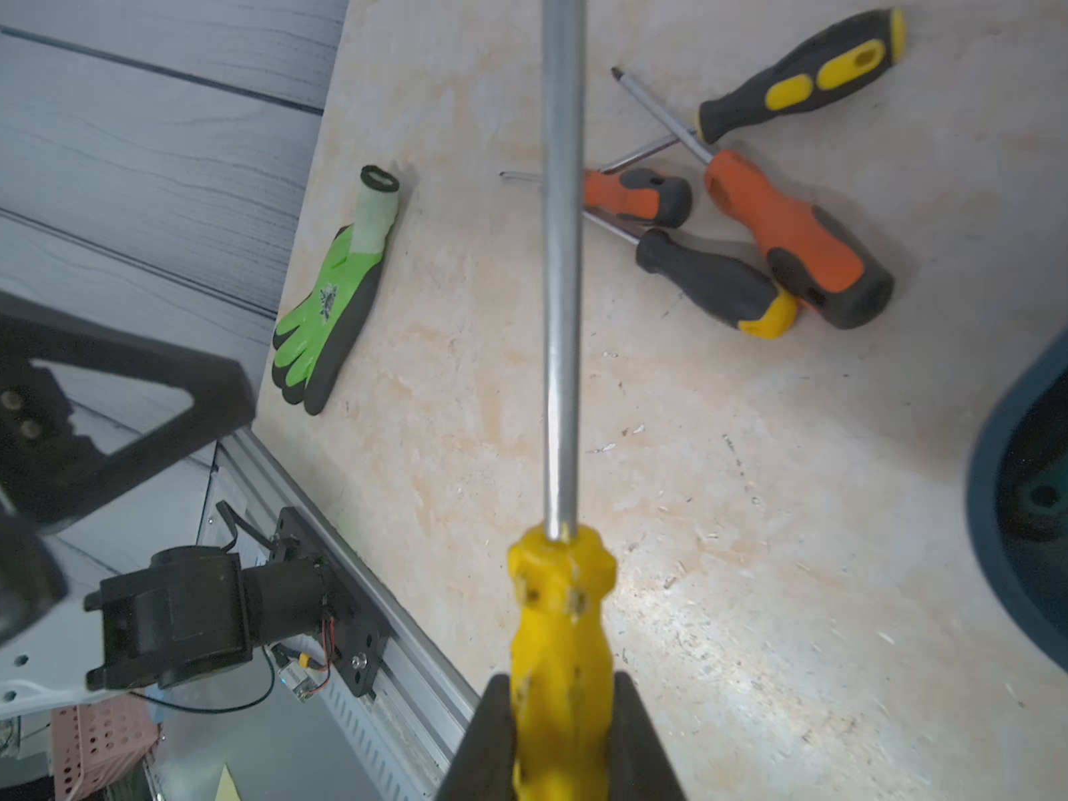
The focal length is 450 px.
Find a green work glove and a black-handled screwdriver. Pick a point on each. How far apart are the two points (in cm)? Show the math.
Green work glove: at (318, 332), depth ≈ 43.2 cm
Black-handled screwdriver: at (731, 290), depth ≈ 20.6 cm
Difference across the image ≈ 31.3 cm
Depth difference = 43.2 − 20.6 = 22.6 cm
Straight-line distance = √(difference across the image² + depth difference²) = √(31.3² + 22.6²) = 38.6 cm
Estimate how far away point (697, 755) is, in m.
0.228
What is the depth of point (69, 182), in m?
0.565
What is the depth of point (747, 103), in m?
0.211
